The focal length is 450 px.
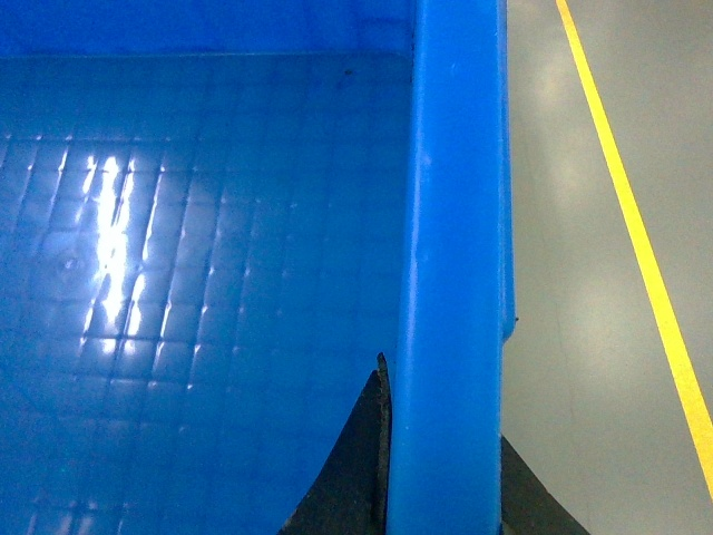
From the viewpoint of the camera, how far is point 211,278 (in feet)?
0.792

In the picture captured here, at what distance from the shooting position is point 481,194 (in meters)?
0.072

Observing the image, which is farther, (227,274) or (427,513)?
(227,274)

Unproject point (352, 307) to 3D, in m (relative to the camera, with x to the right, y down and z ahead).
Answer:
(-0.006, 0.016, 0.231)

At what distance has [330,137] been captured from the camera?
0.257 metres

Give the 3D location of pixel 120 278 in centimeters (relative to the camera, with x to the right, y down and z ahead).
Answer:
(-13.6, 0.1, 24.8)

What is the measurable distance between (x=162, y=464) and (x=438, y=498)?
20.6cm

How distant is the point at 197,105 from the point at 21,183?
120mm

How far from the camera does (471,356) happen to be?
0.067m

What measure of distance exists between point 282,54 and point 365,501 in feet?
0.900

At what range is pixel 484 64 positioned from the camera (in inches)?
3.12

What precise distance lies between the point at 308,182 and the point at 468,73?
0.182m

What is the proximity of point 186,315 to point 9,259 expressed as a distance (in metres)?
0.117

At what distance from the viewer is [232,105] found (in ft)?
0.893

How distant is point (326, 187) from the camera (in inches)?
9.84

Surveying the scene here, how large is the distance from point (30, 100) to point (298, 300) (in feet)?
0.754

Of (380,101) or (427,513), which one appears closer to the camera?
(427,513)

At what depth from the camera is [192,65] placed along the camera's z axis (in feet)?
0.929

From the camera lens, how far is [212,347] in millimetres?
233

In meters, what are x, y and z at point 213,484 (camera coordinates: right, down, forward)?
(-0.074, 0.103, 0.217)

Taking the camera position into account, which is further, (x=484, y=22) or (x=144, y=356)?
(x=144, y=356)
